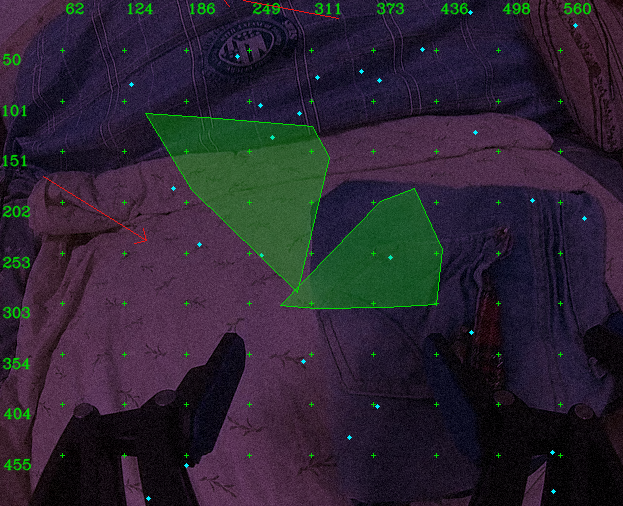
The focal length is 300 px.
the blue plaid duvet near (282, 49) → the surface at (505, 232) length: 15.8 inches
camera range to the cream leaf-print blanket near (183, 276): 11.2 inches
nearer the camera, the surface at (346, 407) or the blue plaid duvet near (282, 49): the surface at (346, 407)
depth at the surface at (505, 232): 6.8 inches
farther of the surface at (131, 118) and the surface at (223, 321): the surface at (131, 118)
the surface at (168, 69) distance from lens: 14.8 inches
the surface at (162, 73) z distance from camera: 14.8 inches
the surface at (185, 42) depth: 14.6 inches
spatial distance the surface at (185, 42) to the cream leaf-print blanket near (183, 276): 15.0 inches
